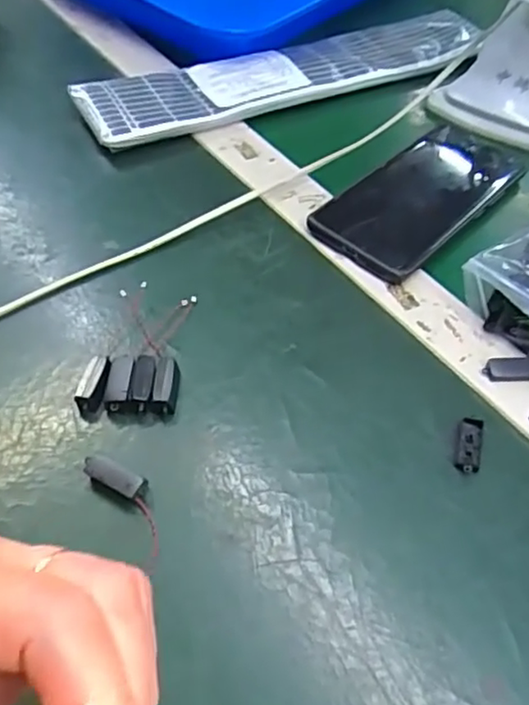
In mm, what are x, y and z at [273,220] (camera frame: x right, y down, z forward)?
(6, -86, 418)

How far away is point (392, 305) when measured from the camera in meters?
0.37

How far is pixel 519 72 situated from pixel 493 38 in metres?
0.04

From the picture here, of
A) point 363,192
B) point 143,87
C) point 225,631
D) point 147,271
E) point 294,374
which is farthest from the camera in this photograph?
point 143,87

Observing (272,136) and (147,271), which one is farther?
(272,136)

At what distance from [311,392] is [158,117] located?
0.809 ft

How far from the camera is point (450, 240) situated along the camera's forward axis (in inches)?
15.92

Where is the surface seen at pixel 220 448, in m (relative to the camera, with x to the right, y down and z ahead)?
(-0.021, 0.046, 0.307)

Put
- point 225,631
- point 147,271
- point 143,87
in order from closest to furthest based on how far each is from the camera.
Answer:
1. point 225,631
2. point 147,271
3. point 143,87

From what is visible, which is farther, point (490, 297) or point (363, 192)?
point (363, 192)

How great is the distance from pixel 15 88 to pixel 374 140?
276 millimetres

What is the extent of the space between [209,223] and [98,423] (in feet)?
0.50

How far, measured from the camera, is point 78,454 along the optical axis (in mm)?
304

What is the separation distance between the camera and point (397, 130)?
46.6cm

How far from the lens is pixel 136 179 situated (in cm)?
43.9

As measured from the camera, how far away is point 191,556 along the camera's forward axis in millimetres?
279

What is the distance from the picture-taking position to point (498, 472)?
304 millimetres

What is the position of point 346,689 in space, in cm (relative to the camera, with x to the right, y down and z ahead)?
(3.2, 13.2, 24.7)

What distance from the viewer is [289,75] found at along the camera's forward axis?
1.610 ft

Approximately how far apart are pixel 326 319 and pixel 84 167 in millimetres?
201

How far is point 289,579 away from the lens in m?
0.27

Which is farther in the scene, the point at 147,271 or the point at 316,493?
the point at 147,271

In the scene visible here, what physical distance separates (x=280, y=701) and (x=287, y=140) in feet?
1.28
